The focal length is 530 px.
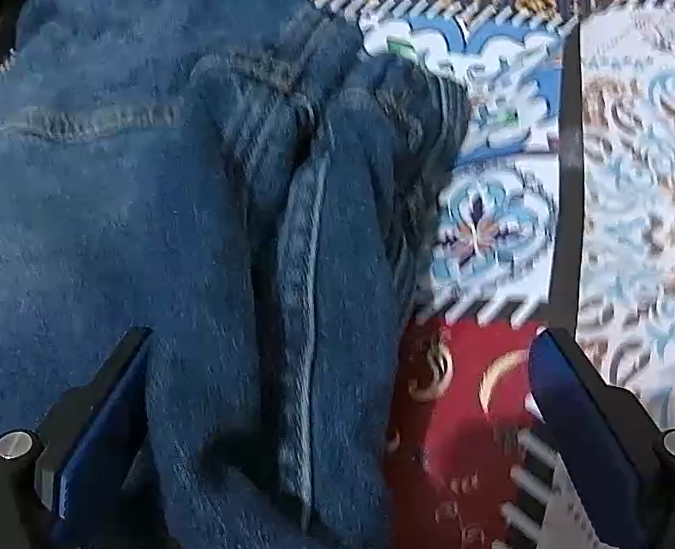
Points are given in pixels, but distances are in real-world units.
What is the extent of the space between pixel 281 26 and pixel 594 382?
0.16 m

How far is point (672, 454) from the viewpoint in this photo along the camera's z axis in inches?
2.70

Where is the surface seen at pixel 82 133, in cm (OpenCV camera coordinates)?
(-10.2, -5.3, 18.8)

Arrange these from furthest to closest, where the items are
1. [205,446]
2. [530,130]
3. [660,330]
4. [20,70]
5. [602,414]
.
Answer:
[20,70]
[530,130]
[660,330]
[205,446]
[602,414]

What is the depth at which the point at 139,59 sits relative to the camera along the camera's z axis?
0.20 m

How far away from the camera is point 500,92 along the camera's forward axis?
239 mm

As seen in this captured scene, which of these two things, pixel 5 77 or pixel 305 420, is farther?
pixel 5 77

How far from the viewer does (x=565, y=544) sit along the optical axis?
112 millimetres

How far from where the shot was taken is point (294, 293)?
0.14m

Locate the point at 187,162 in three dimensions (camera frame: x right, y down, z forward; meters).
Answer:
(-0.047, -0.034, 0.158)

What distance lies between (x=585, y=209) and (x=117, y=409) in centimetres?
15.0

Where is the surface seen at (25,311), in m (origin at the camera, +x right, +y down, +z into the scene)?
(-0.092, 0.014, 0.137)

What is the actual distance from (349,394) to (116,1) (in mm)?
207

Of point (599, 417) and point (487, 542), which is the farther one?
point (487, 542)

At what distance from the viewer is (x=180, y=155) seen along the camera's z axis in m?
0.16

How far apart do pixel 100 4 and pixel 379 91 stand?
153 millimetres

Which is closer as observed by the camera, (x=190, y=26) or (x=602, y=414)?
(x=602, y=414)

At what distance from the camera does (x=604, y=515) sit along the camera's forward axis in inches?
2.89

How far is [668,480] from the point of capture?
6.6cm

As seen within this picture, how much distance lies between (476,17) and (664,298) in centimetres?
20.4

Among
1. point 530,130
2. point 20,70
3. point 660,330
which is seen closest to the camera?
point 660,330

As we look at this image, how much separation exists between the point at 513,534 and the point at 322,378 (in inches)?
2.50

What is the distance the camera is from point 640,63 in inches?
7.20
